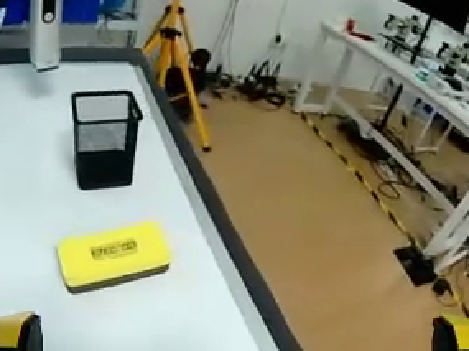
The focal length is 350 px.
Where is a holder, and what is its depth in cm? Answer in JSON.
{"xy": [106, 139], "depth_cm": 36.9}
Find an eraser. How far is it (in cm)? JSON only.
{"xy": [112, 256], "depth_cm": 30.4}
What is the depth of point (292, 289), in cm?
132.6
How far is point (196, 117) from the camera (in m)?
1.916
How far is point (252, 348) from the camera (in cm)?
29.0
